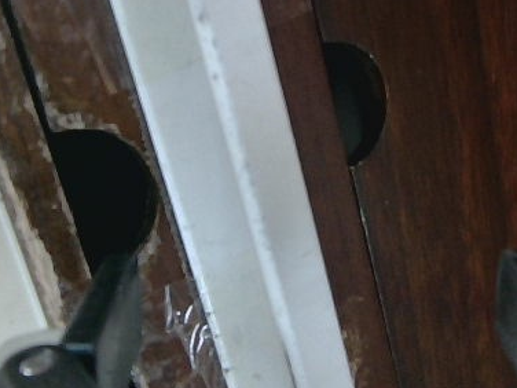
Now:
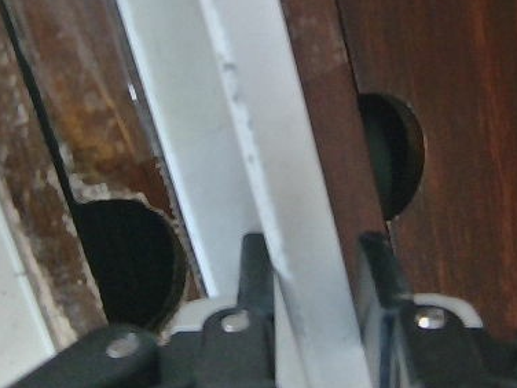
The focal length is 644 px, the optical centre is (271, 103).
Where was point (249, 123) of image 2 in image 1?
[214, 41]
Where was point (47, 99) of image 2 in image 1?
[24, 28]
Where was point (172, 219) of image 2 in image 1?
[143, 151]
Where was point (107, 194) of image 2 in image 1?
[82, 124]
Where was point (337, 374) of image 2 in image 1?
[299, 291]
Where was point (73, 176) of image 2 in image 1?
[48, 104]
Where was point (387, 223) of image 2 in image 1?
[350, 168]
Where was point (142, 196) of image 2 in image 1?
[114, 127]
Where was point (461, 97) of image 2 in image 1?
[421, 50]
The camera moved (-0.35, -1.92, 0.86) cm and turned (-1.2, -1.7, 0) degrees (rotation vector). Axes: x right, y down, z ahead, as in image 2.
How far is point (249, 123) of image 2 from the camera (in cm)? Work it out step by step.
In image 1: (214, 41)
Lens distortion: small
With the camera's turn undone = (214, 41) rotated by (1.2, 1.7, 0) degrees = (233, 28)
Shift in y = 28 - 123 = -95 px
Pixels from centre = 28 - 103 = -75 px
Depth = (focal length × move down - pixels from centre × move ahead) / shift = (644 × (-1.92) - (-75) × 0.86) / (-95) = (-1236.48 - (-64.5)) / (-95) = -1171.98 / (-95) = 12.3 cm
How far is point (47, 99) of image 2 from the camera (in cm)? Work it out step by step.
In image 1: (24, 28)
Lens distortion: small
With the camera's turn undone = (24, 28) rotated by (1.2, 1.7, 0) degrees = (45, 15)
Shift in y = 15 - 99 = -84 px
Pixels from centre = 15 - 103 = -88 px
Depth = (focal length × move down - pixels from centre × move ahead) / shift = (644 × (-1.92) - (-88) × 0.86) / (-84) = (-1236.48 - (-75.68)) / (-84) = -1160.8 / (-84) = 13.8 cm
